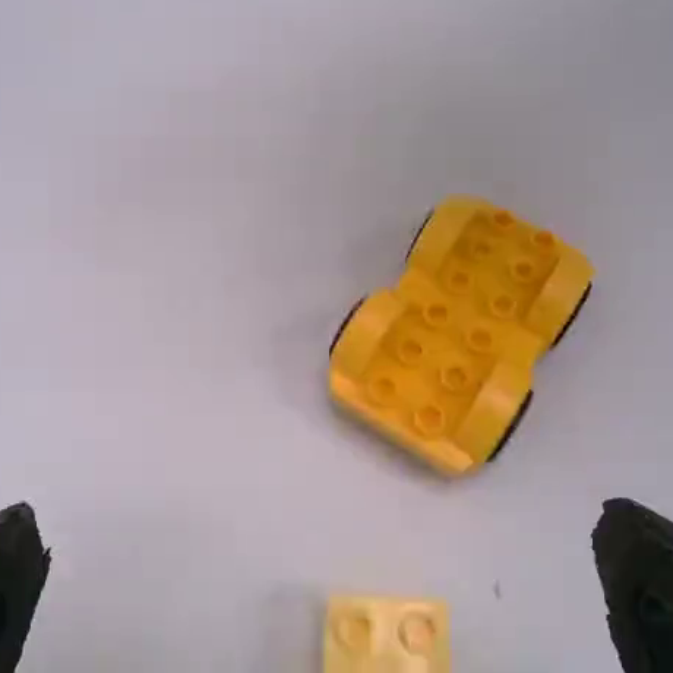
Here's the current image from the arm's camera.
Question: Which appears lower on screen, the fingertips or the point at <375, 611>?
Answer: the point at <375, 611>

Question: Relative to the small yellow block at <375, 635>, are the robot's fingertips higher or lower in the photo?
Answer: higher

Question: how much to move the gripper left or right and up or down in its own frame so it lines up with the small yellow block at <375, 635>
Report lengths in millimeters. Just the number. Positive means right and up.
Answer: [14, -61]

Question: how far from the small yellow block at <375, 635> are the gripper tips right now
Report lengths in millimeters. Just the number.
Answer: 68

